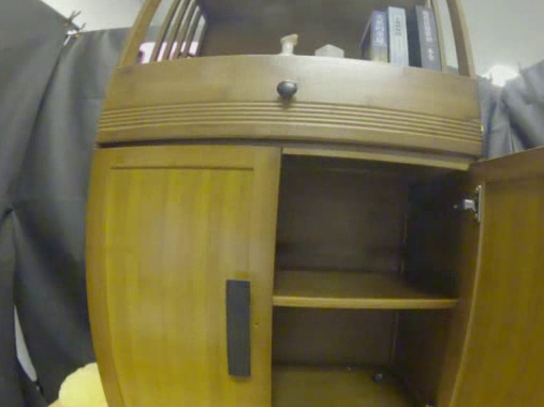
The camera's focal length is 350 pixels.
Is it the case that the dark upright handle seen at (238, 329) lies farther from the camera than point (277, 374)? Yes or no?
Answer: no
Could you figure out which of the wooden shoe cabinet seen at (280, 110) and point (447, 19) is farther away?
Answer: Farther: point (447, 19)
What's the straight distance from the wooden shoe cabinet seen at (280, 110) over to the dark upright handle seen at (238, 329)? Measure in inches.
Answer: Straight line: 13.4 inches.
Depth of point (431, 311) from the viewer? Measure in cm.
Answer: Roughly 55.4 centimetres from the viewpoint.
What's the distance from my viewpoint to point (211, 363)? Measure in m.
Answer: I'd estimate 0.446 metres.
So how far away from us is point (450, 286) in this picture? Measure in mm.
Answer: 476 millimetres, roughly.
